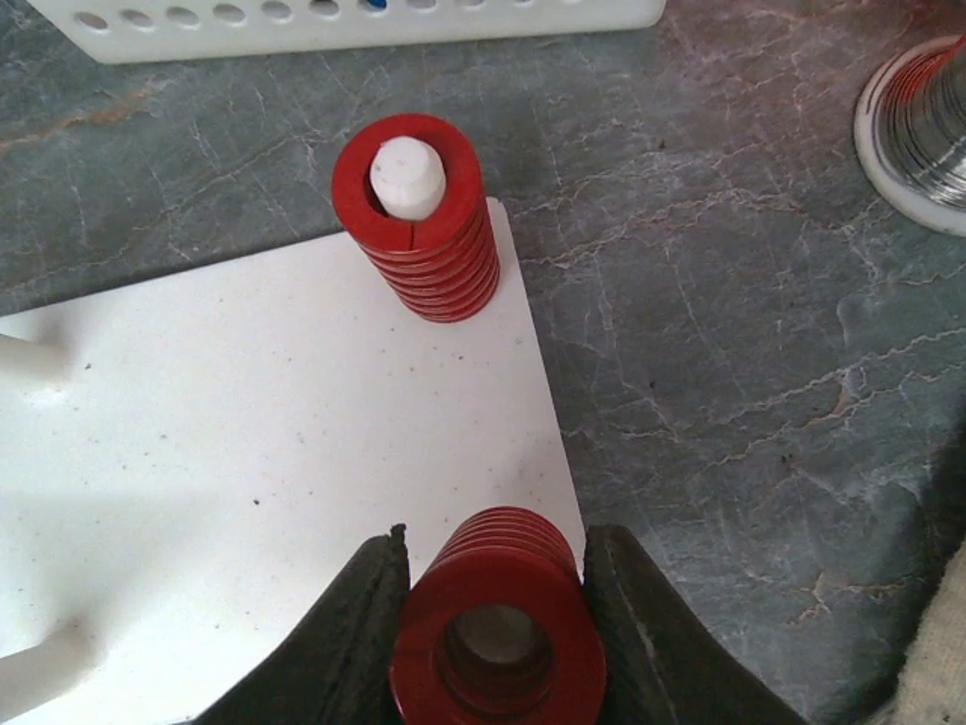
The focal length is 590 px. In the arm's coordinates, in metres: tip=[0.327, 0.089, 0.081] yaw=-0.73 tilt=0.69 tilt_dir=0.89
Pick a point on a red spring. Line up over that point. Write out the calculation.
Red spring: pixel (498, 645)
Spot straight below the gripper: (484, 562)
Offset right in the image: about 0.003 m
Offset up in the image: about -0.012 m
Image right, in the arm's axes = (cos(yaw), sin(yaw)) = (cos(-0.73), sin(-0.73)) = (0.745, -0.667)
Image up, in the arm's axes = (-sin(yaw), cos(yaw)) = (0.667, 0.745)
Move = offset right * image right + offset up * image up = 0.003 * (0.745, -0.667) + (-0.012) * (0.667, 0.745) = (-0.006, -0.011) m
Goal = tip + move = (0.327, 0.089) + (-0.006, -0.011) = (0.321, 0.078) m
Distance to move = sqrt((-0.006)^2 + (-0.011)^2) = 0.013 m
Already lined up (within 0.02 m)? 0.013 < 0.02, so yes
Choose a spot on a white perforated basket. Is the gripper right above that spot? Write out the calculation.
White perforated basket: pixel (123, 30)
Spot straight below the gripper: (484, 562)
Offset right in the image: about -0.114 m
Offset up in the image: about 0.149 m
Image right, in the arm's axes = (cos(yaw), sin(yaw)) = (cos(-0.73), sin(-0.73)) = (0.745, -0.667)
Image up, in the arm's axes = (-sin(yaw), cos(yaw)) = (0.667, 0.745)
Move = offset right * image right + offset up * image up = -0.114 * (0.745, -0.667) + 0.149 * (0.667, 0.745) = (0.014, 0.187) m
Goal = tip + move = (0.327, 0.089) + (0.014, 0.187) = (0.341, 0.276) m
Distance to move = sqrt(0.014^2 + 0.187^2) = 0.188 m
Lined up (within 0.02 m)? 0.188 >= 0.02, so no
